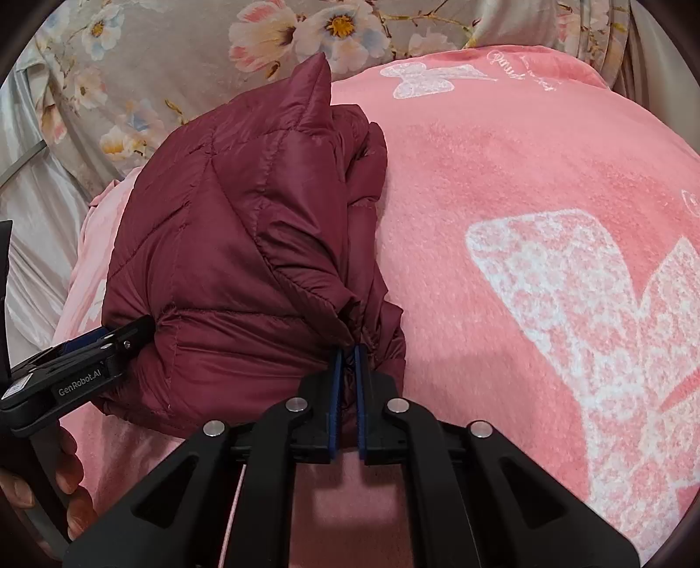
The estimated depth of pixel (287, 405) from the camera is 7 centimeters.
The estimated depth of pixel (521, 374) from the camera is 10 centimeters.
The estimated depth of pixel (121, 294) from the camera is 15 centimeters.
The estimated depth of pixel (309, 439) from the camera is 6 centimeters.
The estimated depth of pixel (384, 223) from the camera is 18 centimeters.
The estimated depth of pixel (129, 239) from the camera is 15 centimeters.
